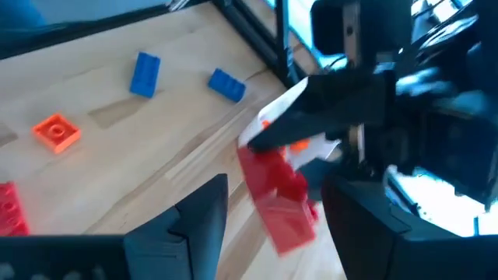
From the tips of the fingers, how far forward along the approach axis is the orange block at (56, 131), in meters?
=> 0.171 m
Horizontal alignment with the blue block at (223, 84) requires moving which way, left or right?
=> left
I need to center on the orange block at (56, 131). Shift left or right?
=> left
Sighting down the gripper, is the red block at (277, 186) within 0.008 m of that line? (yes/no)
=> no
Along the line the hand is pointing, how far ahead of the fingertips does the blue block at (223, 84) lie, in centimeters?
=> 35.6 cm
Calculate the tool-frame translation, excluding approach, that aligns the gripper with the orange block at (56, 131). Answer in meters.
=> left: 0.232 m, down: 0.033 m
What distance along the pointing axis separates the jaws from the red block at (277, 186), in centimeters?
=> 2.9 cm
